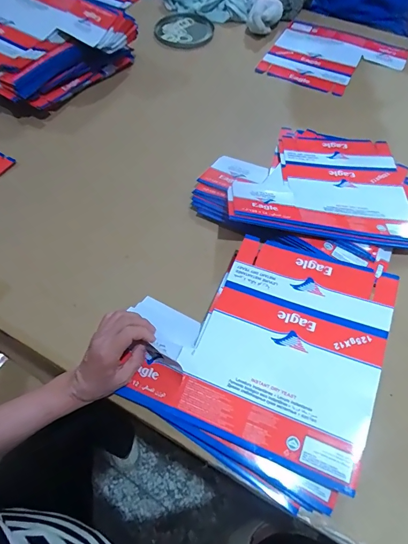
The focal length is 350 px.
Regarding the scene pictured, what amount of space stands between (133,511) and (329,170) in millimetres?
1034

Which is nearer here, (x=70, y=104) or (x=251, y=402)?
(x=251, y=402)

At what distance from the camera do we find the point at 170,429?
0.48m

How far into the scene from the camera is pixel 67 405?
445mm

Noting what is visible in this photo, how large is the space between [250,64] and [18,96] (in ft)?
1.81

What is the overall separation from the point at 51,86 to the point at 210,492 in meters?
1.13

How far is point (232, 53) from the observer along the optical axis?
842 millimetres

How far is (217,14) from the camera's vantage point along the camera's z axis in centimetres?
98.8

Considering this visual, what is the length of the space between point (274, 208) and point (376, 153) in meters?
0.32

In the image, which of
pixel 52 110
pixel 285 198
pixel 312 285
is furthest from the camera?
pixel 52 110

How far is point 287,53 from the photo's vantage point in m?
0.92

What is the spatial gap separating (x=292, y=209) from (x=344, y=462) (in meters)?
0.39

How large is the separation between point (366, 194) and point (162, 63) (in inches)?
21.89

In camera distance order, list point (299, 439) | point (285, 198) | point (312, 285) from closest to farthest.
point (299, 439), point (312, 285), point (285, 198)

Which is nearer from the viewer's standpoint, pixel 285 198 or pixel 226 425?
pixel 226 425

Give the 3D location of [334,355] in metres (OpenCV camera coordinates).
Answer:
(0.177, 0.113, 0.465)

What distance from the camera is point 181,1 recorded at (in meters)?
1.00

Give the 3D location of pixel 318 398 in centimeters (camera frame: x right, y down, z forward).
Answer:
(14.7, 16.2, 44.4)

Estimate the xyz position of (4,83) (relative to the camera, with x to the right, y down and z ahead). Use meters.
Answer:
(-0.393, -0.372, 0.682)

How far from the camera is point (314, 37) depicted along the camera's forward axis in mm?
957

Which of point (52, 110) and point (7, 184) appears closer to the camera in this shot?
point (7, 184)

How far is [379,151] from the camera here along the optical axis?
0.74 m

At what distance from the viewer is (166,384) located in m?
0.47
